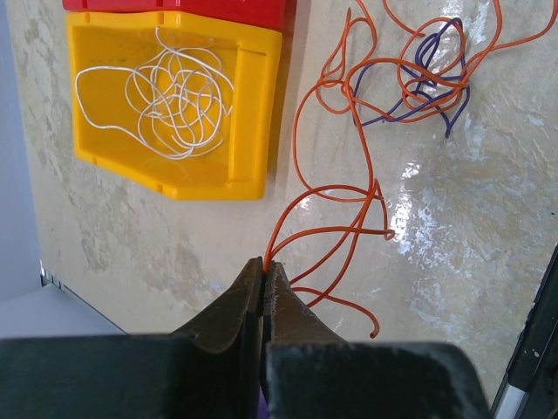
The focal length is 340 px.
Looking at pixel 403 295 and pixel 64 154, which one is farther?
pixel 64 154

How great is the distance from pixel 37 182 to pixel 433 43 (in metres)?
0.617

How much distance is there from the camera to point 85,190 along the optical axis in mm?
474

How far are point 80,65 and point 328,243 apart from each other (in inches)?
10.02

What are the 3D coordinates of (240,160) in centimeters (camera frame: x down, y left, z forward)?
(-3.8, 3.3, 25.0)

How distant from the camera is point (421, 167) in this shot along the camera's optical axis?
0.219m

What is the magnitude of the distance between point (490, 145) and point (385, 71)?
0.259 feet

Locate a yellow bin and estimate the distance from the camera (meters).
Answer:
[253,122], 0.244 meters

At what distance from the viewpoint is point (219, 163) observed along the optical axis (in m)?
0.303

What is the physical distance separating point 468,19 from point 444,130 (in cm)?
6.1

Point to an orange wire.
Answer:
[373,179]

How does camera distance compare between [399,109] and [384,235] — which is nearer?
[399,109]

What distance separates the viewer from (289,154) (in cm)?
27.3

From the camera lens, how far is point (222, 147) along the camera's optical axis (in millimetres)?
303

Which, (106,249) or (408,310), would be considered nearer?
(408,310)

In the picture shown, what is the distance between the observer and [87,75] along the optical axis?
288mm

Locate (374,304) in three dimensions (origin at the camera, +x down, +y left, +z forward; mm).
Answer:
(70, -69, 259)

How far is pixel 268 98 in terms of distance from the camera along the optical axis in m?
0.241

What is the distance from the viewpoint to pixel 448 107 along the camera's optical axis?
203 millimetres
